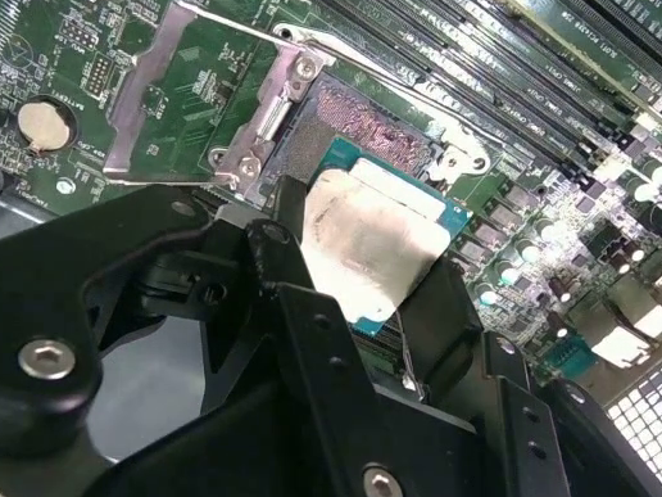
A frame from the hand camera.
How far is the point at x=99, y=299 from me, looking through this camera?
Roughly 84 mm
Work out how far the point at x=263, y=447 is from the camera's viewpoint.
Roughly 69 mm
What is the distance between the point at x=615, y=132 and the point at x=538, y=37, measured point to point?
Roughly 48 mm
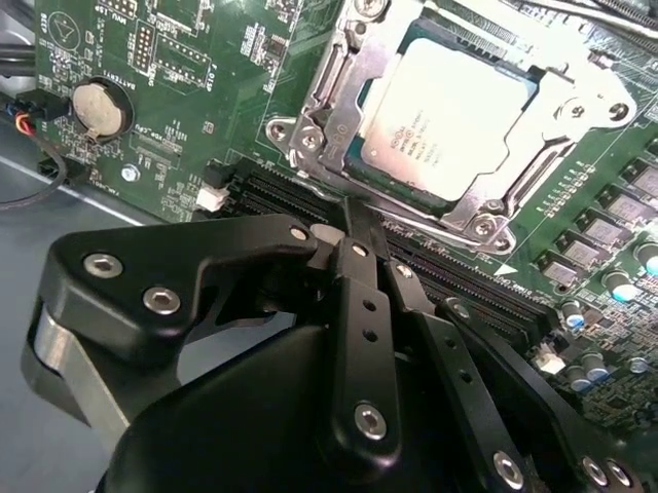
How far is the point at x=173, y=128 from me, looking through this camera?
Roughly 158 mm
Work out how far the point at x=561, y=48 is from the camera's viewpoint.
Roughly 117 mm
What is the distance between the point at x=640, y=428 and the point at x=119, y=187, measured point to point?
Roughly 267 mm
